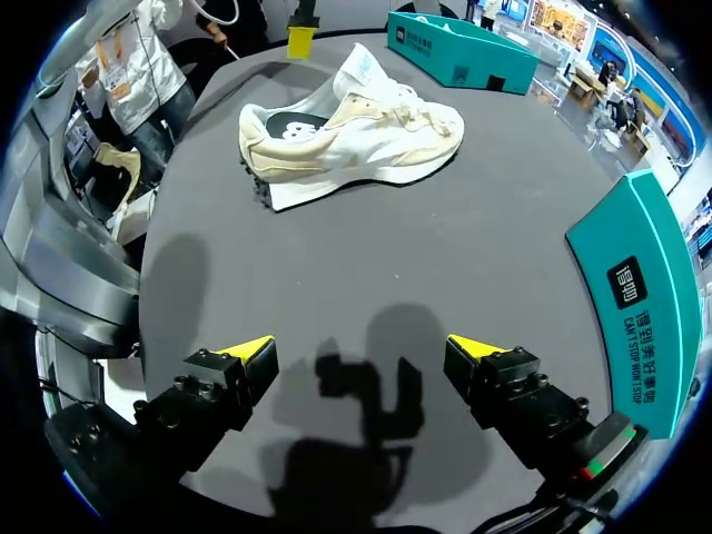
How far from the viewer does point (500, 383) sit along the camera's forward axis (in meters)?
0.06

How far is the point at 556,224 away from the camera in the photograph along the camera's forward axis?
0.832ft

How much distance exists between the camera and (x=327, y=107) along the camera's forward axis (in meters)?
0.24

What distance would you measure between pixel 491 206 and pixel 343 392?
273 mm

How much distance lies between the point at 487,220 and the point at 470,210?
0.085 feet

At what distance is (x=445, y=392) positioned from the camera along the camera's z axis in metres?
0.18

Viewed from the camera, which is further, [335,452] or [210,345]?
[210,345]

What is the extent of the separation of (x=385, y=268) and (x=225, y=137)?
0.38 m

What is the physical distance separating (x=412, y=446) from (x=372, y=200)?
0.876ft

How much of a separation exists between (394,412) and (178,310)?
0.870 ft

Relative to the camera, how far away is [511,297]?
0.22m

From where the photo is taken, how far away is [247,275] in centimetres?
23.7

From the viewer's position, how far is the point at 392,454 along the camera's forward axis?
0.16m

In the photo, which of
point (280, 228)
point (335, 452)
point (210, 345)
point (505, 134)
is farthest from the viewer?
point (505, 134)

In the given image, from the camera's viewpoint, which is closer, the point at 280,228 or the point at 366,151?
the point at 366,151

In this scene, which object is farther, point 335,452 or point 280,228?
point 280,228

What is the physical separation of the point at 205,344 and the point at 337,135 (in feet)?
0.85

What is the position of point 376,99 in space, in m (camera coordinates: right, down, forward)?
(0.016, -0.156, 0.198)

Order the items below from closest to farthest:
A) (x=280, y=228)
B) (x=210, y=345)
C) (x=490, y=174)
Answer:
(x=210, y=345) < (x=280, y=228) < (x=490, y=174)

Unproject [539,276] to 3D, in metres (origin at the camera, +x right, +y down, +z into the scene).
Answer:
(0.215, 0.025, 0.224)

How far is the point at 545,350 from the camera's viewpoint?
0.19 m

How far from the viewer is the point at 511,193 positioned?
0.28m

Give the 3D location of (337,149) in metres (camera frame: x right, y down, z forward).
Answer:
(-0.023, -0.106, 0.217)
